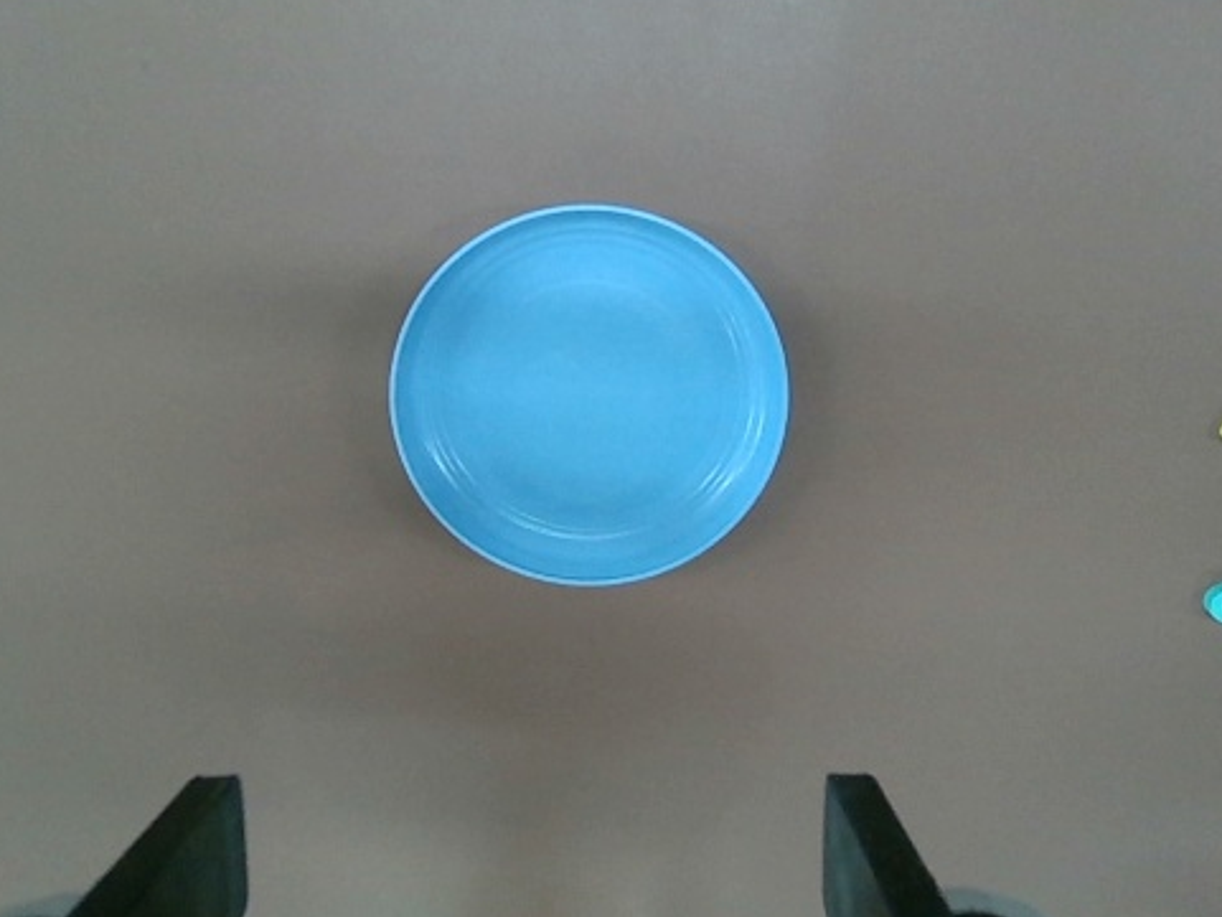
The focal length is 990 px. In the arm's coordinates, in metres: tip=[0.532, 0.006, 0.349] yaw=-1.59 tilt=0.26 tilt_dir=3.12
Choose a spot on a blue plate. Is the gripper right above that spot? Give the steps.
Blue plate: pixel (588, 387)
Spot straight below the gripper: (577, 313)
Offset right in the picture: about 0.005 m
Offset up in the picture: about -0.038 m
Picture right, in the arm's axes = (cos(yaw), sin(yaw)) = (cos(-1.59), sin(-1.59)) = (-0.019, -1.000)
Picture up, in the arm's axes = (-sin(yaw), cos(yaw)) = (1.000, -0.019)
Move = offset right * picture right + offset up * picture up = 0.005 * (-0.019, -1.000) + (-0.038) * (1.000, -0.019) = (-0.038, -0.004) m
Target = tip + move = (0.532, 0.006) + (-0.038, -0.004) = (0.494, 0.002) m
Length of the move = sqrt((-0.038)^2 + (-0.004)^2) = 0.038 m
Lined up (within 0.02 m)? 0.038 >= 0.02, so no
